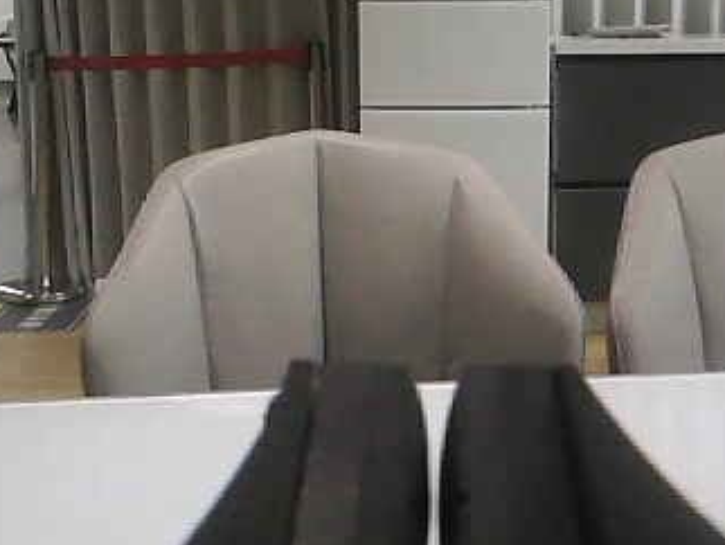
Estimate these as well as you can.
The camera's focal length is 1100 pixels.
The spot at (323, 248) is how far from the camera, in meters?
The depth is 1.189 meters.
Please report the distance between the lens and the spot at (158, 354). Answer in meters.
It's about 1.073 meters away.
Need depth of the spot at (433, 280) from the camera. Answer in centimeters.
Its depth is about 116.0 centimeters.
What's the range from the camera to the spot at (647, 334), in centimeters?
Roughly 112.0 centimeters.
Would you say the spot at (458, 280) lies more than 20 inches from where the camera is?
Yes.
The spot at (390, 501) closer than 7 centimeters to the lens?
No.
